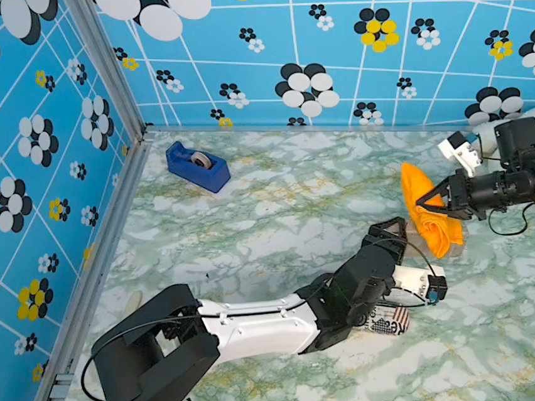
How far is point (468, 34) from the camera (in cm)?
105.8
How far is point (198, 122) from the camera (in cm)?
124.4
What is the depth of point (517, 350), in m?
0.87
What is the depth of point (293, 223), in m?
1.04
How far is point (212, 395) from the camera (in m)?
0.82
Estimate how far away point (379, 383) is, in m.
0.83
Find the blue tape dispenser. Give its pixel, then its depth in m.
(209, 172), 1.071 m
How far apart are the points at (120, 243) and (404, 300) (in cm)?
62.5
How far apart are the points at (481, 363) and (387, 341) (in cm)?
17.5
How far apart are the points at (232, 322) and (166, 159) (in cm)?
69.0
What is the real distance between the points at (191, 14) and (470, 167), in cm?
68.9
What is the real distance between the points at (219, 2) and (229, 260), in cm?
55.8
